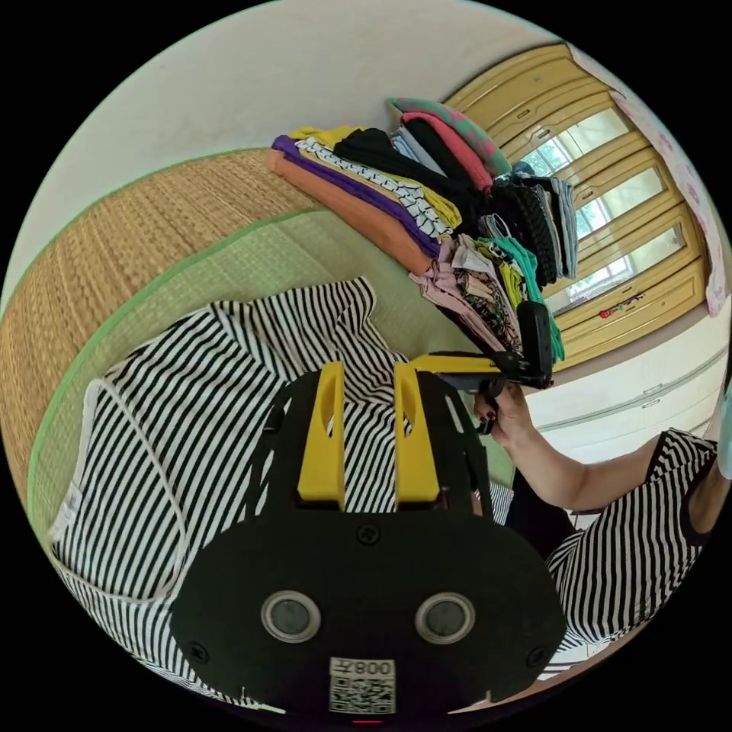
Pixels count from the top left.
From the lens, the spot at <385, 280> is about 0.43 m away.
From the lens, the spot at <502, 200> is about 0.63 m away.
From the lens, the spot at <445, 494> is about 0.06 m away.
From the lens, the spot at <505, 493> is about 0.43 m away.
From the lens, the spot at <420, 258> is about 0.42 m away.
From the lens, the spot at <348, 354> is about 0.32 m away.
